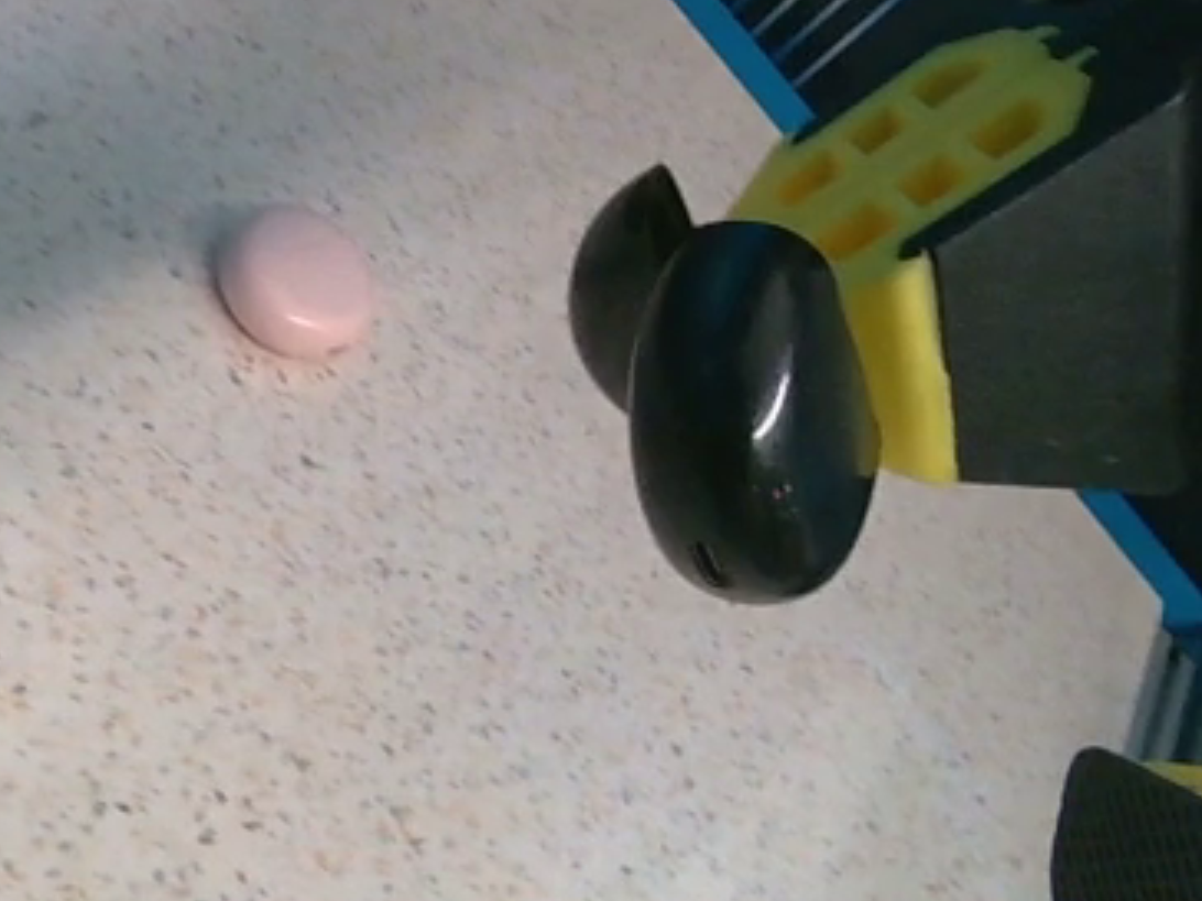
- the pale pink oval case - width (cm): 5
